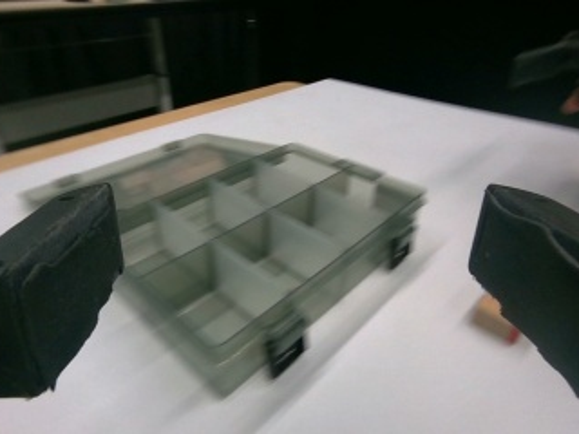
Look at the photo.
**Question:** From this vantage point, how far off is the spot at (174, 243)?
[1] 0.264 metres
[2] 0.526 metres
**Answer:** [1] 0.264 metres

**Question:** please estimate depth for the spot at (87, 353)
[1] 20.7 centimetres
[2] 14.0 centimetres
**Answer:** [1] 20.7 centimetres

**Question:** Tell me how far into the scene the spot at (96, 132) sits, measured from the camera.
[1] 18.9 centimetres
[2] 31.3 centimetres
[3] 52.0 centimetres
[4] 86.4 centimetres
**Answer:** [3] 52.0 centimetres

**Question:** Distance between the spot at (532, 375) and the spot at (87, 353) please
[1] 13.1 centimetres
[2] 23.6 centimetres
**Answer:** [2] 23.6 centimetres

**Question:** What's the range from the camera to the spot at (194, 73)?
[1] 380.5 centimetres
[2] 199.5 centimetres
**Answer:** [2] 199.5 centimetres

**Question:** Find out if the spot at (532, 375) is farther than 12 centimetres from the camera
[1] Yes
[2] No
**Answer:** [1] Yes

